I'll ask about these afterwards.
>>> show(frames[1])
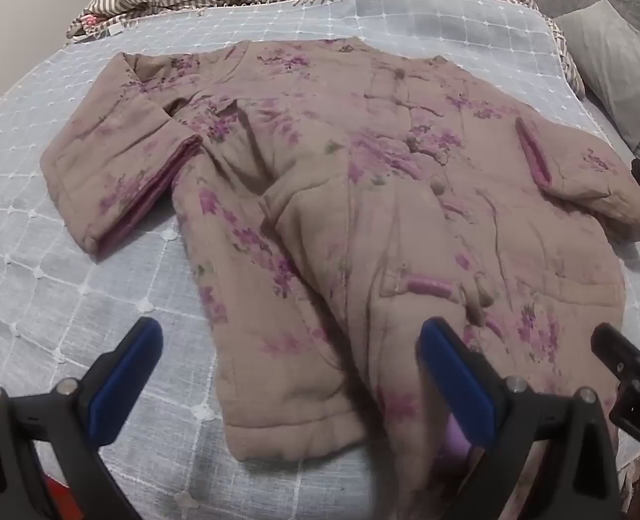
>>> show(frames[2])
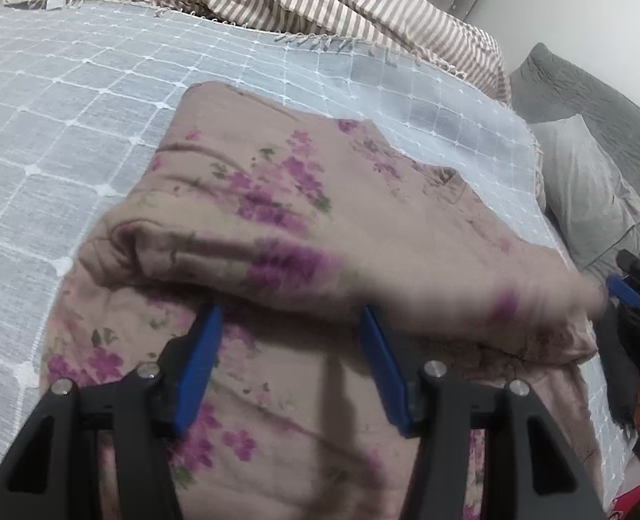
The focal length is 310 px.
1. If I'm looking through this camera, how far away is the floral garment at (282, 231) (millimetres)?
131
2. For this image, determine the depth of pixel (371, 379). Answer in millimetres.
143
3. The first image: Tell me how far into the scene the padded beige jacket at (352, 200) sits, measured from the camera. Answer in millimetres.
164
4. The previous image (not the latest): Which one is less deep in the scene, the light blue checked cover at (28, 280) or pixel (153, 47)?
light blue checked cover at (28, 280)
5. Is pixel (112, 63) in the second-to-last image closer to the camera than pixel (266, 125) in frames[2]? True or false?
False.
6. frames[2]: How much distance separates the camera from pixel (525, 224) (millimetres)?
605
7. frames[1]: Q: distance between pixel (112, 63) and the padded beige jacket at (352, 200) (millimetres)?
390
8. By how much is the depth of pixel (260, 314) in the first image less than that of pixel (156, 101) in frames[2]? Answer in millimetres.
88
